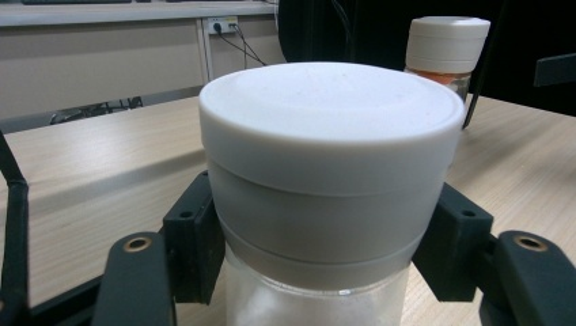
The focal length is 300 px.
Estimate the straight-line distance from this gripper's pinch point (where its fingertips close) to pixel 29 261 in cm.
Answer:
25.2

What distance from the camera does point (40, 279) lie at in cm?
21.5

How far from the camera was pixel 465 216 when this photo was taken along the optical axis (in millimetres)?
72

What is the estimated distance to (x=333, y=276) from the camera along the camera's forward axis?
0.212ft

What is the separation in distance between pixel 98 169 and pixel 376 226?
1.261 ft

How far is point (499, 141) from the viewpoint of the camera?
1.474ft

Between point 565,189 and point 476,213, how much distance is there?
38.0cm

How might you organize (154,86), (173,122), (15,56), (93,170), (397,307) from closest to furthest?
(397,307), (93,170), (173,122), (15,56), (154,86)

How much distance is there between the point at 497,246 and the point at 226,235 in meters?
0.064

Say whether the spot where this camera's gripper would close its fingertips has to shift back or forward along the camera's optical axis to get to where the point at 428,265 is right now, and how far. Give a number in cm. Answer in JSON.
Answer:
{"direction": "back", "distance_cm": 3.0}

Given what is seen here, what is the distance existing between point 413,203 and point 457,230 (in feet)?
0.071

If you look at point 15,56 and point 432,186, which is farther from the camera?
point 15,56

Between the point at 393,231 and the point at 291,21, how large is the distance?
1.728 meters

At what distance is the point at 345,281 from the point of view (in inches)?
2.61

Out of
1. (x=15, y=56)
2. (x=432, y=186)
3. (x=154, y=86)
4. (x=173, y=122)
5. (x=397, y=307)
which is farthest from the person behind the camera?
(x=154, y=86)

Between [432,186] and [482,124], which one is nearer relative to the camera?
[432,186]

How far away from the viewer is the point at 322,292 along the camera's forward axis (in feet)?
0.223

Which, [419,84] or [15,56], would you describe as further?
[15,56]

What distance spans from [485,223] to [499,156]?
1.367 feet

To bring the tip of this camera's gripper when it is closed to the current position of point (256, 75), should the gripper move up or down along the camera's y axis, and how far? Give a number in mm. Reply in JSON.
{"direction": "up", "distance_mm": 31}

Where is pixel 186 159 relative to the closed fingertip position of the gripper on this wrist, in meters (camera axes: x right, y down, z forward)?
(-0.140, -0.012, 0.266)

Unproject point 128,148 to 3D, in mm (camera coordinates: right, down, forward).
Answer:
(-219, -20, 403)

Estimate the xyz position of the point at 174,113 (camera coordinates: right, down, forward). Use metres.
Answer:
(-0.204, -0.090, 0.528)

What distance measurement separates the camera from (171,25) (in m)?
1.418

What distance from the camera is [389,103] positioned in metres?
0.063

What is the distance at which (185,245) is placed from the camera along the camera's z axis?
7.2cm

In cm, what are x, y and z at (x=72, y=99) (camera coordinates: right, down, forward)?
(-97.3, -28.7, 132.2)
